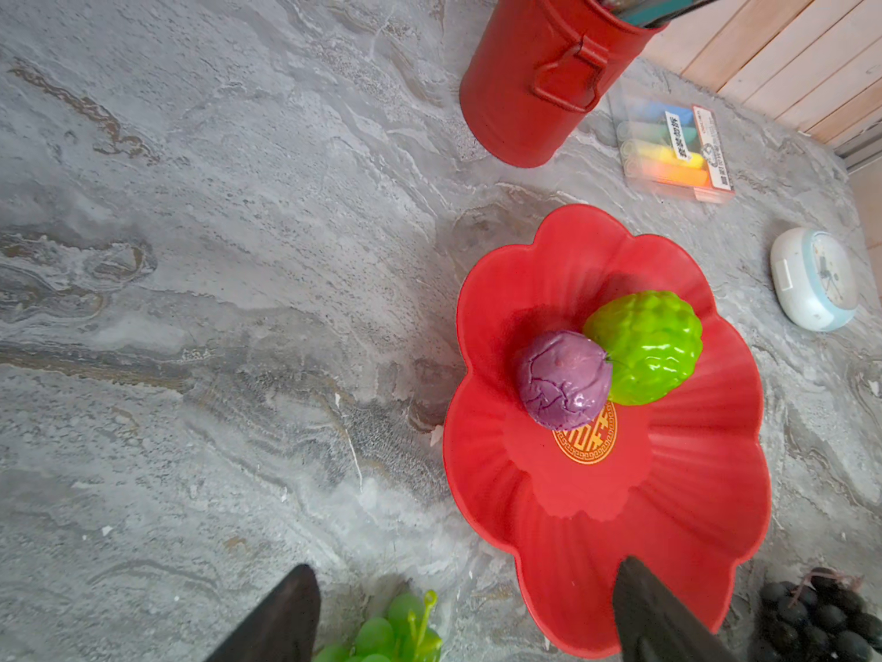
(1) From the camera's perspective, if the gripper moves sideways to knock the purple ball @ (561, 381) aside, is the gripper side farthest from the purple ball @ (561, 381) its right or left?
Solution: left
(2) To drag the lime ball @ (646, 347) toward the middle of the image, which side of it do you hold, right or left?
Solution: left
